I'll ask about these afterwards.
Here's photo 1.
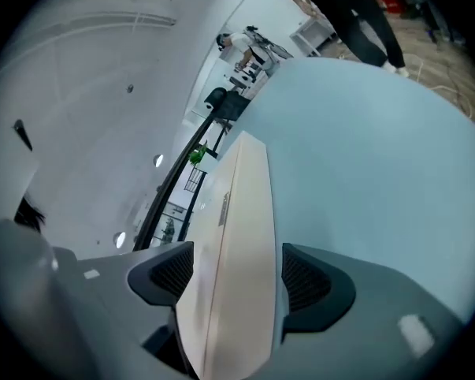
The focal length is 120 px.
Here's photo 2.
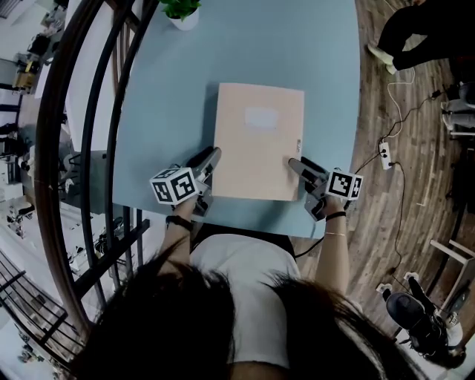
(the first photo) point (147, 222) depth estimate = 1.8 feet
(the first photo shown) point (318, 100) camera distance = 0.5 feet
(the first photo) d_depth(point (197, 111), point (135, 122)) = 6.5 feet
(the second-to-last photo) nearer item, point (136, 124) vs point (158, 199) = point (158, 199)
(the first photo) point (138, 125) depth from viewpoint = 10.4 feet
